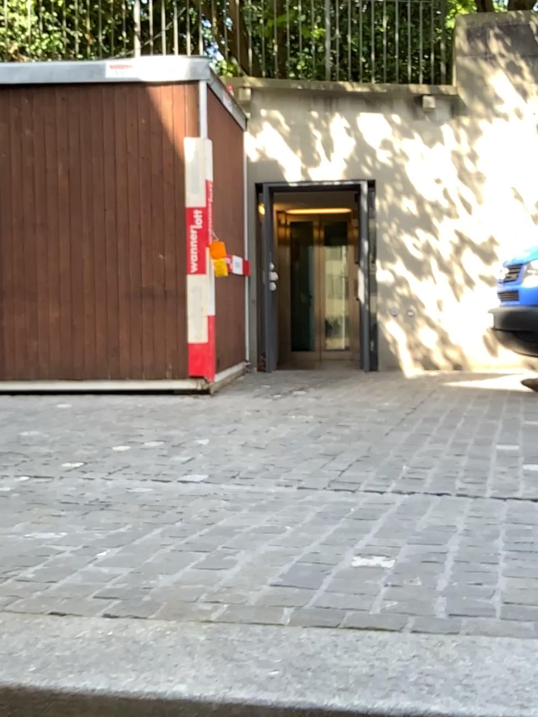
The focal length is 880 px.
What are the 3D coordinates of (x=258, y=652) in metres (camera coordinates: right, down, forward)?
(-0.02, 0.48, 1.45)

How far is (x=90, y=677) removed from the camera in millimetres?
1402

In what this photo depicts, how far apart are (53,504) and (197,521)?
0.55 meters

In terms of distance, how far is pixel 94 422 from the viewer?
4936mm

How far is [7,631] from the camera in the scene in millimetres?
1593

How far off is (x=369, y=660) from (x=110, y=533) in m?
1.13

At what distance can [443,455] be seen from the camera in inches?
150

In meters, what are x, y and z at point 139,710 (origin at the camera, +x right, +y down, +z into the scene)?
(-0.19, 0.52, 1.34)

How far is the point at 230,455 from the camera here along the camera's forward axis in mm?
3799

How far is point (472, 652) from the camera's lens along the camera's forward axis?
142cm

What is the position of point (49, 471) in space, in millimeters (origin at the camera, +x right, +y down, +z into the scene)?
(-848, 438, 3455)

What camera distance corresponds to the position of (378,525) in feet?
8.04

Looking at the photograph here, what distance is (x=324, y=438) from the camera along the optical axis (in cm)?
426

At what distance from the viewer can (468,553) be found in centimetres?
209
